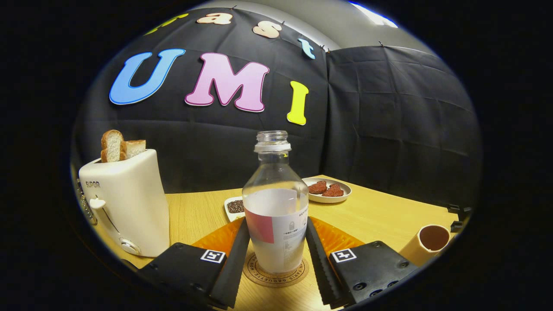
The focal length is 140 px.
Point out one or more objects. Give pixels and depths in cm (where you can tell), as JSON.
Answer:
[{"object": "cup", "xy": [427, 244]}, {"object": "round coaster", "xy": [276, 280]}, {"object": "shallow plate", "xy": [328, 199], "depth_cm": 38.4}, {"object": "white toaster", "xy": [128, 202]}, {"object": "table", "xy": [380, 211], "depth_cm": 32.9}, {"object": "bottle", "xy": [275, 207], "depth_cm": 10.2}]

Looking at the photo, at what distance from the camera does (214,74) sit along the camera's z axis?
0.418 meters

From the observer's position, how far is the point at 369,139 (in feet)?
3.000

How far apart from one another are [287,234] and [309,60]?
1254mm

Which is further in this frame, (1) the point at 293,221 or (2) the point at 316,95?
(2) the point at 316,95

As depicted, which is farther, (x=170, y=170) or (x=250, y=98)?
(x=250, y=98)

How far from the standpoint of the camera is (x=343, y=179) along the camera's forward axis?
41.56 inches

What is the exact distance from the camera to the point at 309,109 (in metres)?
0.891

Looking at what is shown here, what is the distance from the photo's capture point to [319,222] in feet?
0.406

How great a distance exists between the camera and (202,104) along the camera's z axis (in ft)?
1.398

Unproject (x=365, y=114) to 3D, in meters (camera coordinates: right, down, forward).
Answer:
(0.665, -0.424, 0.915)

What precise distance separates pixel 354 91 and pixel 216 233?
1322mm

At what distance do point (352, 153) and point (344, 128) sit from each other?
0.813 ft

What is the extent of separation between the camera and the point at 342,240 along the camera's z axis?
86mm

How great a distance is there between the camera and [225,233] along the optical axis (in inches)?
3.94

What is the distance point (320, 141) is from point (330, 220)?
32.80 inches

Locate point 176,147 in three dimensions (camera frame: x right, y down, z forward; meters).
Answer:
(-0.360, -0.052, 0.389)

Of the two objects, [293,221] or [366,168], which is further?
[366,168]
